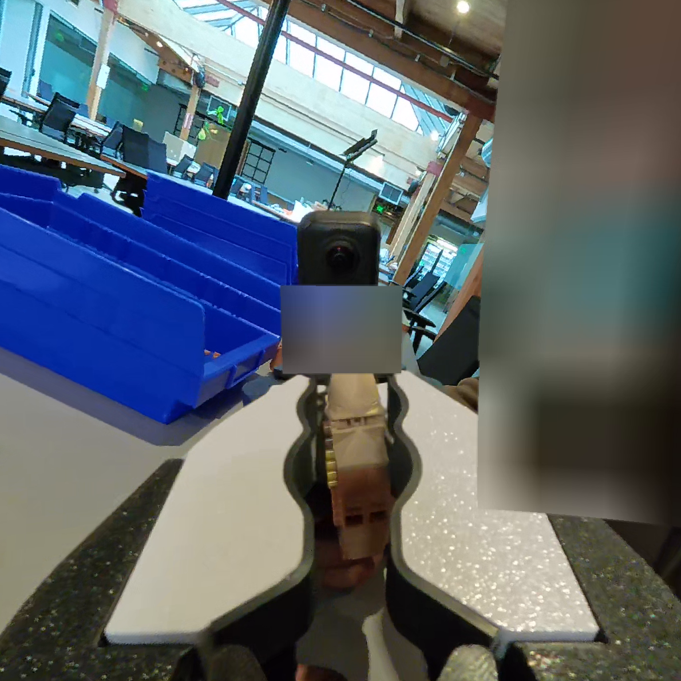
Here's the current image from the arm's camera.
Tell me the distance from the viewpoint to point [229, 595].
6.3 cm.
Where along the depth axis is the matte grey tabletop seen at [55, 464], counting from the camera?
26.3 cm.
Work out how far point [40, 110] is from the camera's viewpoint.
534.8 cm.
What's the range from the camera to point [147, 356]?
33.7 cm.
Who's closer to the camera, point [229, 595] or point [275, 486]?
Point [229, 595].
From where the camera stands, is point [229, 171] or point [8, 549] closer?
Point [8, 549].
